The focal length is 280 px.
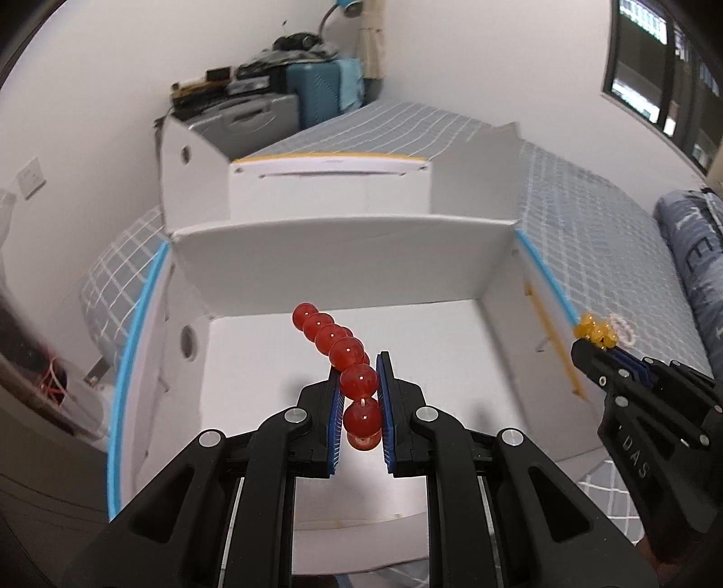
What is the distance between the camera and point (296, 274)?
25.7cm

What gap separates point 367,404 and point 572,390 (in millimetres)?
202

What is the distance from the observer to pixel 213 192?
12.42 inches

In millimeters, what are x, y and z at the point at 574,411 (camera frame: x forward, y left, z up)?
(170, -184, -98)

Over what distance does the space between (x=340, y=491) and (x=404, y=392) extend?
0.168 m

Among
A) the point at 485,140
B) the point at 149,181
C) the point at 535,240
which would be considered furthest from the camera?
the point at 149,181

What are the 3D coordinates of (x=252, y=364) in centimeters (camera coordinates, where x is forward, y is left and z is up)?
(25.7, 10.6, -6.7)

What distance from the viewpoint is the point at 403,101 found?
1.053 metres

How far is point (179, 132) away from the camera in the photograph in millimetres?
200

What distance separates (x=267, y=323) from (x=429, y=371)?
7.00 inches

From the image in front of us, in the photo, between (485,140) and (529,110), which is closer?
(485,140)

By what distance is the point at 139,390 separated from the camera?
12.9 cm

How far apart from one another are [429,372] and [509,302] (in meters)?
0.115

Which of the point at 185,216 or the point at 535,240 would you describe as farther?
the point at 535,240

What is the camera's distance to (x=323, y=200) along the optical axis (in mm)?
426

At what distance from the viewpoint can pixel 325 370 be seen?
26.2 centimetres

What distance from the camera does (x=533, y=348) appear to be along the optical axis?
0.757 feet

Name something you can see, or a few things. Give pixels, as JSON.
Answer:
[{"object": "open box", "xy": [344, 452]}]
